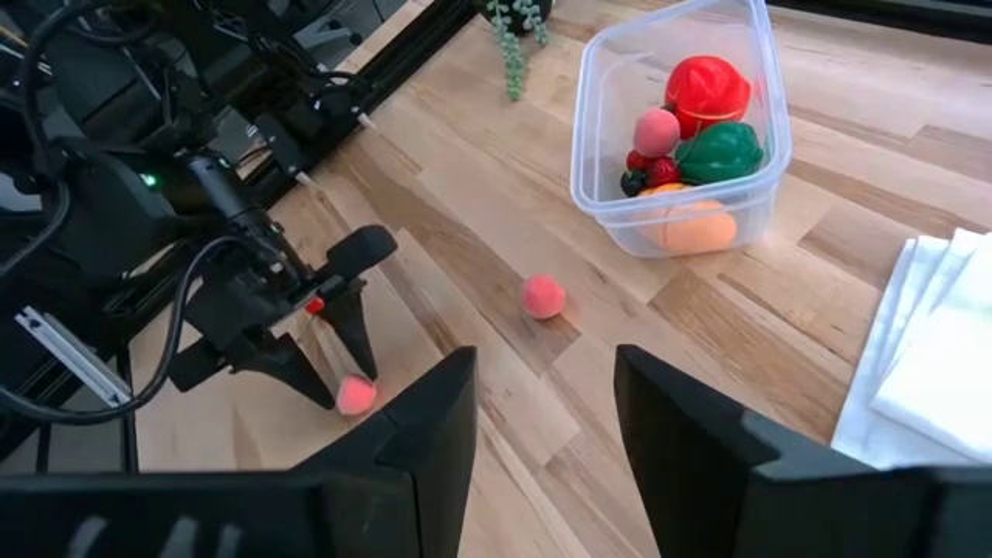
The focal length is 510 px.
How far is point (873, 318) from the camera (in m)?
0.279
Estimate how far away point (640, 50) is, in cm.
38.7
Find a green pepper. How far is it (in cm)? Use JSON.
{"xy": [718, 157], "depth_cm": 32.5}
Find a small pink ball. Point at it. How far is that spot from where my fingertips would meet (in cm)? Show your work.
Where the fingertips would meet: pixel (555, 366), depth ≈ 10.9 cm
Small pink ball: pixel (543, 299), depth ≈ 36.2 cm
Ahead = object depth − fingertip depth = 36.2 − 10.9 = 25.3 cm
Right of the fingertips ≈ 1.6 cm
Down from the fingertips ≈ -0.4 cm
Total distance = √(ahead² + right² + down²) = √(25.3² + 1.6² + (-0.4)²) = 25.4 cm
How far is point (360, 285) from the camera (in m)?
0.390
